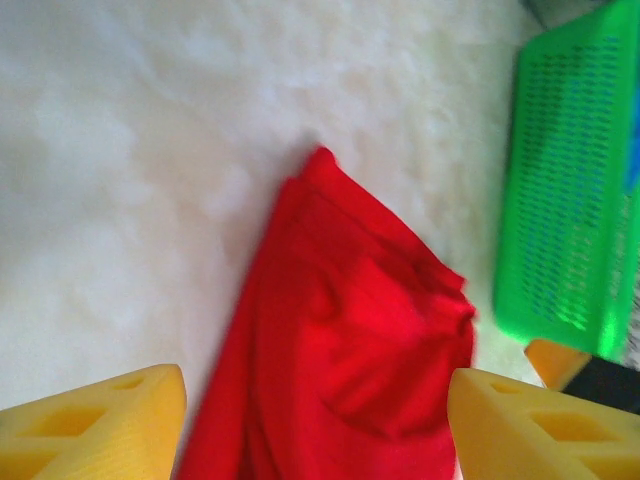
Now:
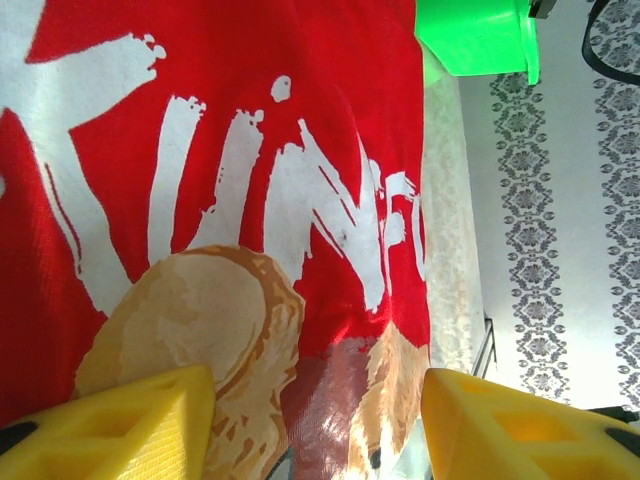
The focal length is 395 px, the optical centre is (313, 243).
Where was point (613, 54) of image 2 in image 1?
out of view
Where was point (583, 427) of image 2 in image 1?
on the gripper
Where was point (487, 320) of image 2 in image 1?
out of view
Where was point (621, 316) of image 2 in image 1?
out of view
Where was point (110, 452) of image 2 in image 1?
on the gripper
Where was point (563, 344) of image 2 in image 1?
out of view
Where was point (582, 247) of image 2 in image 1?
out of view
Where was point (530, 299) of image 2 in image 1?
out of view
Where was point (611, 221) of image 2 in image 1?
out of view
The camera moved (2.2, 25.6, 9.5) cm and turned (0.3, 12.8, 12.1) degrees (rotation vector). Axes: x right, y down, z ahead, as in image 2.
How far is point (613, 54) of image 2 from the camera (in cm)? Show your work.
In image 1: out of view, so can't triangulate
Depth by eye ≈ 53.8 cm
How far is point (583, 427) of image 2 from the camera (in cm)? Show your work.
In image 1: it moves with the camera, so can't triangulate
Depth by eye ≈ 6.5 cm
